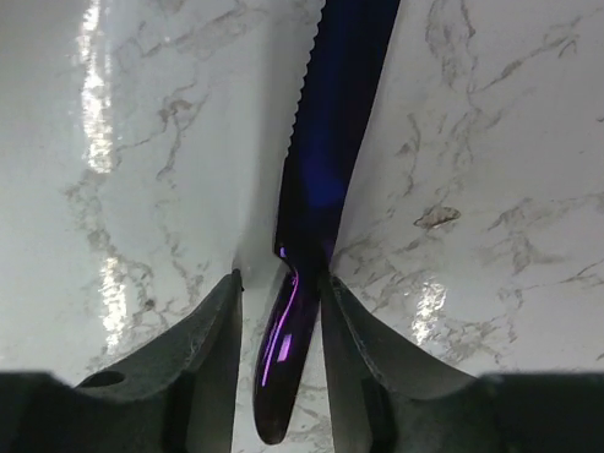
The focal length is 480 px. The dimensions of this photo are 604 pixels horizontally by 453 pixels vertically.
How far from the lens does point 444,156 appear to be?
13.1cm

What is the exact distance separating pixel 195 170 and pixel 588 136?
107 millimetres

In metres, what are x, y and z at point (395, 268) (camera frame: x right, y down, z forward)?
(0.029, 0.013, 0.154)

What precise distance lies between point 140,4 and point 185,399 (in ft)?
0.282

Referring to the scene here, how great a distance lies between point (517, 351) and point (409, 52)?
4.83 inches

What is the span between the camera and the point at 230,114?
0.121m

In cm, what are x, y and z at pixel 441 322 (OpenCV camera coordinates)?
(4.9, 3.3, 16.9)

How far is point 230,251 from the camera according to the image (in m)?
0.147

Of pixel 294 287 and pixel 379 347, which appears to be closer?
pixel 379 347

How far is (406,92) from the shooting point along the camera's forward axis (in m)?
0.120

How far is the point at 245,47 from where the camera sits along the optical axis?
0.367ft

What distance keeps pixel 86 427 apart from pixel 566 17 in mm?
126

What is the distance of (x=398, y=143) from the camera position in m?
0.129

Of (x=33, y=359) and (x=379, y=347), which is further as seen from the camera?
(x=33, y=359)

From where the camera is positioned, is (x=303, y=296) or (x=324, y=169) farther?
(x=303, y=296)

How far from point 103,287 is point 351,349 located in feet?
0.316

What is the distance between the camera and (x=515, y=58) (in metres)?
0.117

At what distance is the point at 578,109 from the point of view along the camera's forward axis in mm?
125

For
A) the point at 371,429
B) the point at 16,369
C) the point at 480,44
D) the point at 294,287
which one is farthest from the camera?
the point at 16,369

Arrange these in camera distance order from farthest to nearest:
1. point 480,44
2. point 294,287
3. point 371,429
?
1. point 294,287
2. point 480,44
3. point 371,429

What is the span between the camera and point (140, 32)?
0.109 meters

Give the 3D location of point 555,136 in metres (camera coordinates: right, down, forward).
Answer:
(0.068, -0.024, 0.130)

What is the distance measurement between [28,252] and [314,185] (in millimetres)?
90
